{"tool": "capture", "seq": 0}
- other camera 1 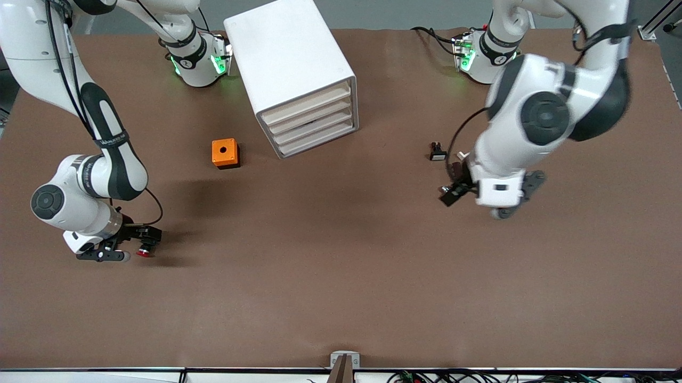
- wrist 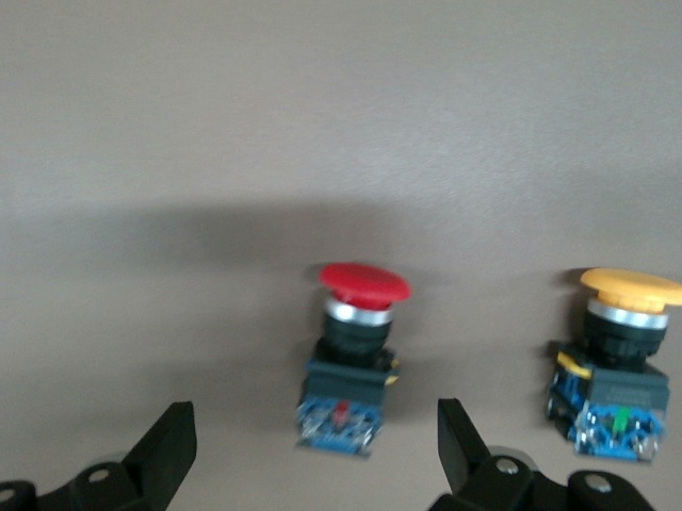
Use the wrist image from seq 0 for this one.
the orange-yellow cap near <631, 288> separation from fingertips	0.136 m
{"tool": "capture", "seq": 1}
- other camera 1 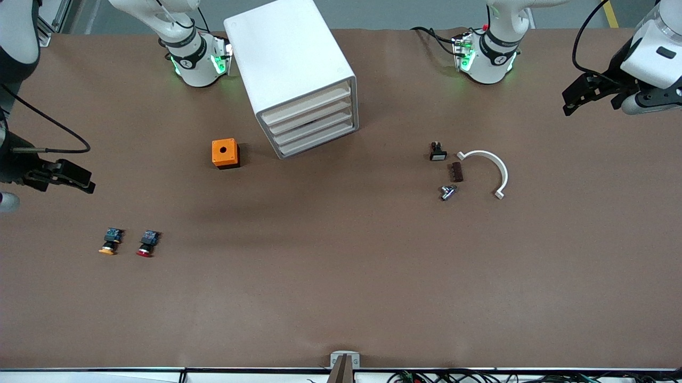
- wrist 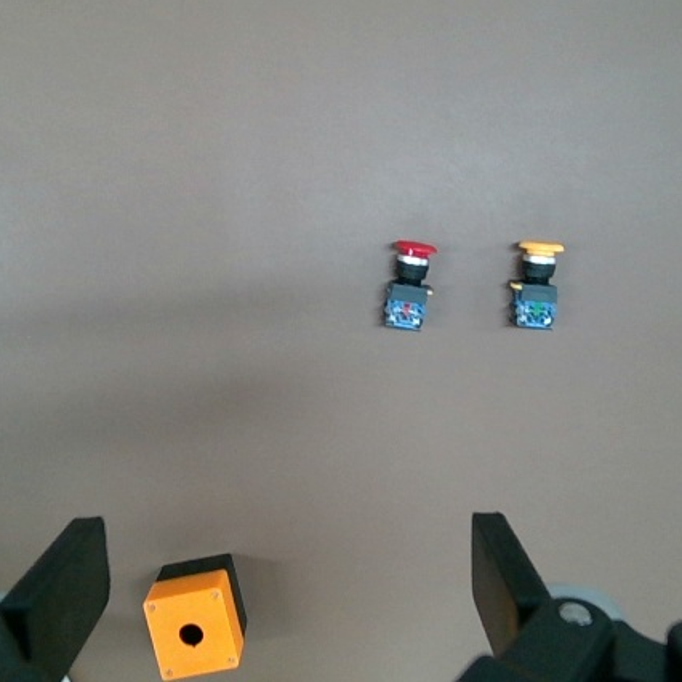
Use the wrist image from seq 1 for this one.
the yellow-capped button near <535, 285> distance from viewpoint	0.552 m
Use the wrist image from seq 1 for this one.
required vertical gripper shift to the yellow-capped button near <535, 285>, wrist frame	up 0.027 m
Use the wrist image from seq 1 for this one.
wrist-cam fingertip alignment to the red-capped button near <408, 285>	right 0.085 m, up 0.027 m
